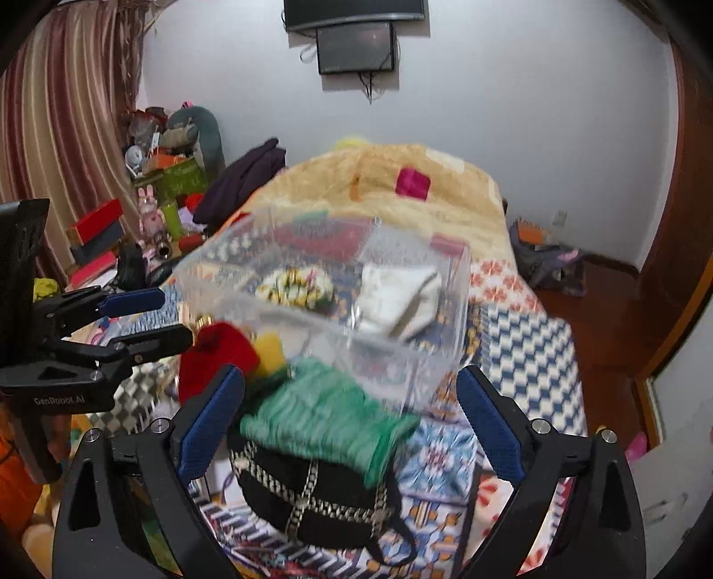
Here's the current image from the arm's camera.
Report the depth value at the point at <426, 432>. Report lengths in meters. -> 0.191
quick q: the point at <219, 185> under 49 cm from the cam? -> No.
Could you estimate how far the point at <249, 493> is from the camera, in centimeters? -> 12.9
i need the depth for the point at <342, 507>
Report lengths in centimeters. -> 12.5
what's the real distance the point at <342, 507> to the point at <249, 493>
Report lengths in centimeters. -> 5.7
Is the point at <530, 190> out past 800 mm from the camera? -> Yes.
